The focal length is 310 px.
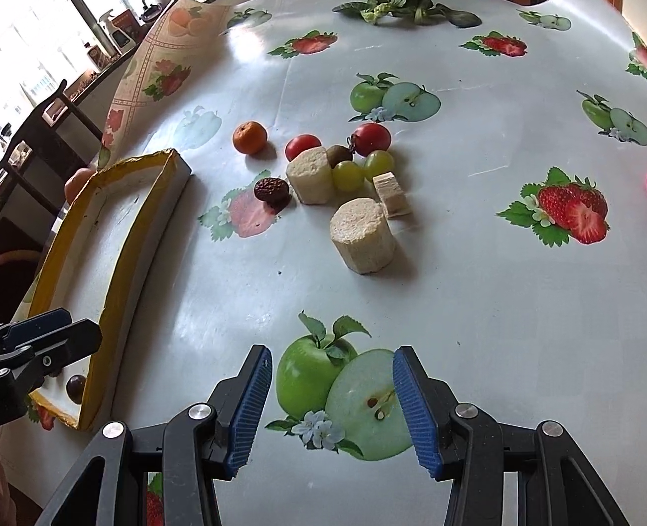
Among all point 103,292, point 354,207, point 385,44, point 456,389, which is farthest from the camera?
point 385,44

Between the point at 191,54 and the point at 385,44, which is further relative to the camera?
the point at 191,54

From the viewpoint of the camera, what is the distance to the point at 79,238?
0.33 metres

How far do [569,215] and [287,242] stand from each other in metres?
0.21

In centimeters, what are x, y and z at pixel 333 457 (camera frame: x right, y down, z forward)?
(0.5, 10.1, 13.7)

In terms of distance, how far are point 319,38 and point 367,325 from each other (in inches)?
15.35

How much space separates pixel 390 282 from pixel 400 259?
17mm

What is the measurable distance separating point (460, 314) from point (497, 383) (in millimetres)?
45

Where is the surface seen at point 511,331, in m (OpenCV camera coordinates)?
(0.104, 0.037, 0.143)

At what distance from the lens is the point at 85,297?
0.918ft

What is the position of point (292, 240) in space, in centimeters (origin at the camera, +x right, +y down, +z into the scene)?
(-2.3, -1.6, 22.7)

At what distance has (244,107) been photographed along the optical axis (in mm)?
334

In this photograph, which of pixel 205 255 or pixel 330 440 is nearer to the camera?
pixel 330 440

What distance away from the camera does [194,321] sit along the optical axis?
21.7 cm

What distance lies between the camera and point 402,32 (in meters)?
0.32

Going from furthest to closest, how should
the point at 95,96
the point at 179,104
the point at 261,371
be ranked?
the point at 95,96, the point at 179,104, the point at 261,371

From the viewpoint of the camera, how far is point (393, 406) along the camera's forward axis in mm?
144

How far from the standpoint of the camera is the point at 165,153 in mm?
297

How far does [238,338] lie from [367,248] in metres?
0.10

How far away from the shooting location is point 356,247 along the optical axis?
17.7cm

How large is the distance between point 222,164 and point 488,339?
0.29 meters

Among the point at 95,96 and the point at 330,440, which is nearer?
the point at 330,440

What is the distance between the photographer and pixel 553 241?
157 mm
